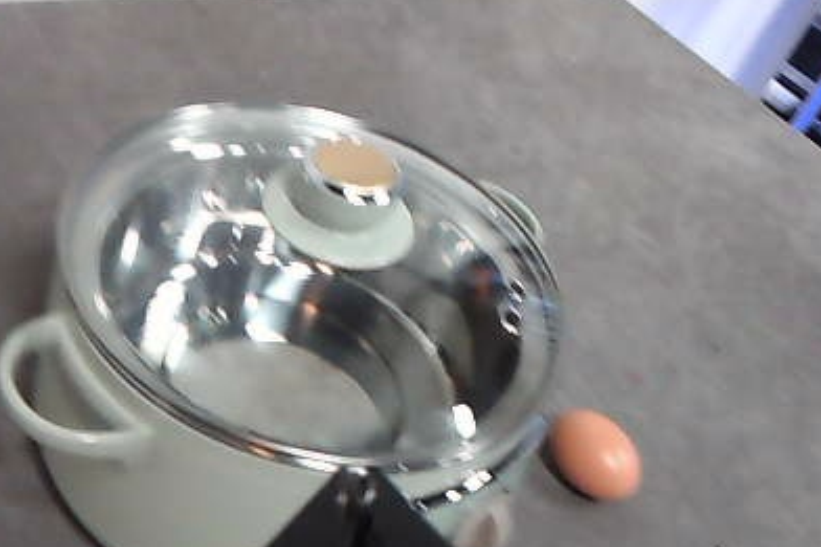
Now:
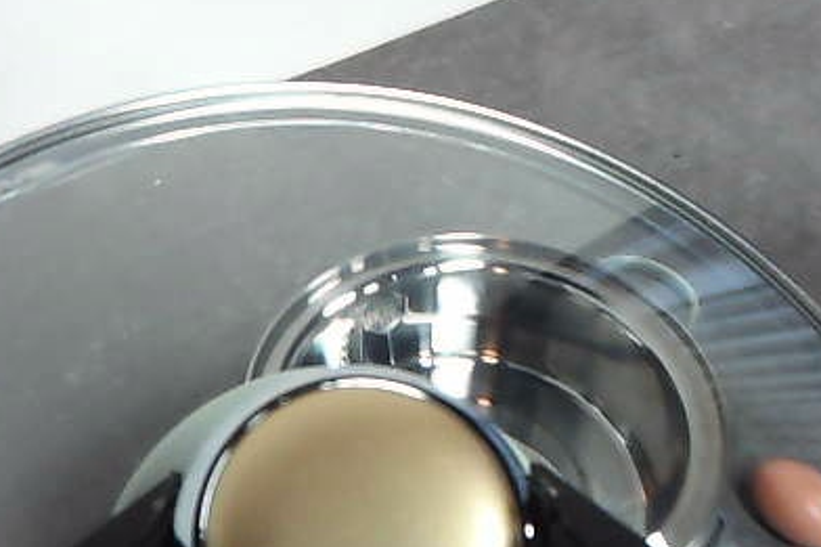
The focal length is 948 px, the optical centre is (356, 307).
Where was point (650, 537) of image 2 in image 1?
[462, 428]
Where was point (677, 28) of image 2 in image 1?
[528, 50]
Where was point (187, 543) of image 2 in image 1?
on the gripper
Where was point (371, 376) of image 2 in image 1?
moved
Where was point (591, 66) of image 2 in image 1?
[448, 59]
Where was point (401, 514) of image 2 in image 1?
moved
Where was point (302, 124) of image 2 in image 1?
moved
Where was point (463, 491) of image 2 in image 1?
moved
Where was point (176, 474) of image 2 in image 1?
on the gripper
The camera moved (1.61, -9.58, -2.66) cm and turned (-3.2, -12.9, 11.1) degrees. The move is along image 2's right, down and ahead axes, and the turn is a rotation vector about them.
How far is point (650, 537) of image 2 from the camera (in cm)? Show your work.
Match in image 1: (462, 428)
Lens distortion: small
Without the rotation = (462, 428) rotated by (3.2, 12.9, -11.1) degrees = (703, 335)
Parallax in y = 335 - 537 = -202 px
Pixels from centre = 335 - 307 = 28 px
Depth = (focal length × move down - pixels from centre × move ahead) / parallax = (948 × (-9.58) - 28 × (-2.66)) / (-202) = (-9081.84 - (-74.48)) / (-202) = -9007.36 / (-202) = 44.6 cm
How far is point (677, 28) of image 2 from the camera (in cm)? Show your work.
Match in image 1: (528, 50)
Lens distortion: small
Without the rotation = (528, 50) rotated by (3.2, 12.9, -11.1) degrees = (702, -79)
Parallax in y = -79 - 28 = -107 px
Pixels from centre = -79 - 307 = -386 px
Depth = (focal length × move down - pixels from centre × move ahead) / parallax = (948 × (-9.58) - (-386) × (-2.66)) / (-107) = (-9081.84 - 1026.76) / (-107) = -10108.6 / (-107) = 94.5 cm
